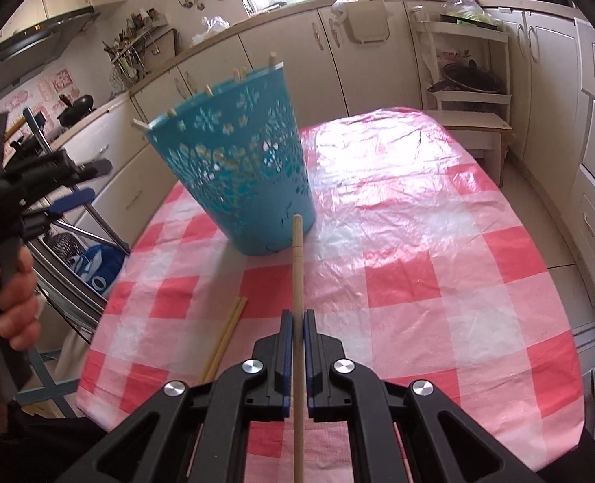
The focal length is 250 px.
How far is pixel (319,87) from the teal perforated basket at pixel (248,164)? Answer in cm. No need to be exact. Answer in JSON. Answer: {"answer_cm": 107}
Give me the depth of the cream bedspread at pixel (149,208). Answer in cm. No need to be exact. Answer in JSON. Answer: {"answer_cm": null}
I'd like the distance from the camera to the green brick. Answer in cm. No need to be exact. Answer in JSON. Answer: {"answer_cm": null}
